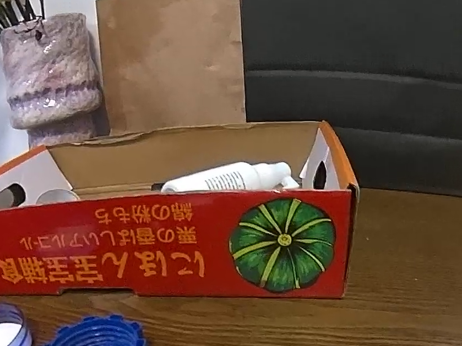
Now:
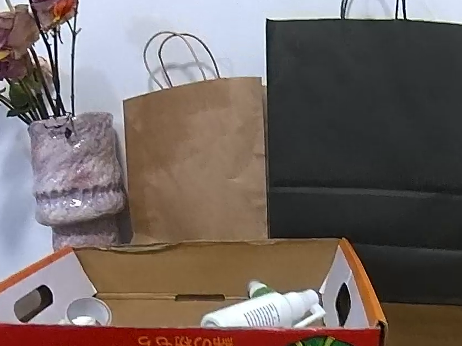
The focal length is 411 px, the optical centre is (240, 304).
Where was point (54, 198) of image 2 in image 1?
[27, 100]
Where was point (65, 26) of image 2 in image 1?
out of view
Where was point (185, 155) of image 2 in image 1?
[159, 47]
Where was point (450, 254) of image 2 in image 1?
[438, 142]
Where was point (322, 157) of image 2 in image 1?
[300, 40]
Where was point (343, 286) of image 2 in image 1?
[321, 164]
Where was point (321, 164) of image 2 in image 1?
[299, 47]
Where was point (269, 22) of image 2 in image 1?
out of view
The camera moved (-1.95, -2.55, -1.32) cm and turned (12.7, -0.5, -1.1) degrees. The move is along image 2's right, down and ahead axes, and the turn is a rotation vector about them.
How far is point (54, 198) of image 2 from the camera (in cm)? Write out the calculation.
In image 1: (27, 100)
Lens distortion: too large to triangulate
Estimated depth: about 49.1 cm
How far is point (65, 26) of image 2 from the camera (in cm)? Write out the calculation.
In image 1: out of view, so can't triangulate
Estimated depth: about 51.0 cm
